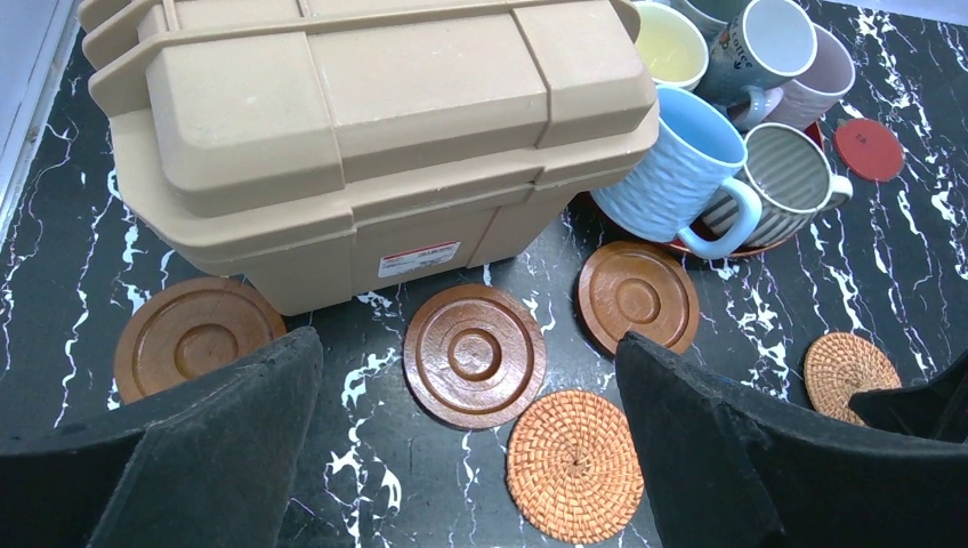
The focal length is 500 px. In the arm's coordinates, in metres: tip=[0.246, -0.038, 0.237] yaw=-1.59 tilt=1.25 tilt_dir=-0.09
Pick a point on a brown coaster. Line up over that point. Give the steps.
Brown coaster: pixel (207, 322)
Going straight down, the gripper lands at: (407, 411)
Error right in the picture ≈ -0.144 m
Error up in the picture ≈ 0.057 m
Picture right, in the arm's axes = (cos(yaw), sin(yaw)) = (cos(-1.59), sin(-1.59)) = (-0.019, -1.000)
Picture up, in the arm's axes = (-sin(yaw), cos(yaw)) = (1.000, -0.019)
Move = error right · picture right + error up · picture up = -0.144 · (-0.019, -1.000) + 0.057 · (1.000, -0.019) = (0.060, 0.143) m
Goal = tip + move = (0.246, -0.038) + (0.060, 0.143) = (0.306, 0.105) m
Length of the move = √(0.060² + 0.143²) = 0.155 m
Lined up to begin with (within 0.02 m)? 0.155 ≥ 0.02, so no
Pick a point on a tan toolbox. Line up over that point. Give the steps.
Tan toolbox: pixel (361, 142)
Going straight down, the gripper lands at: (407, 411)
Error right in the picture ≈ -0.038 m
Error up in the picture ≈ 0.078 m
Picture right, in the arm's axes = (cos(yaw), sin(yaw)) = (cos(-1.59), sin(-1.59)) = (-0.019, -1.000)
Picture up, in the arm's axes = (-sin(yaw), cos(yaw)) = (1.000, -0.019)
Move = error right · picture right + error up · picture up = -0.038 · (-0.019, -1.000) + 0.078 · (1.000, -0.019) = (0.079, 0.037) m
Goal = tip + move = (0.246, -0.038) + (0.079, 0.037) = (0.325, -0.001) m
Length of the move = √(0.079² + 0.037²) = 0.087 m
Lined up to begin with (within 0.02 m)? 0.087 ≥ 0.02, so no
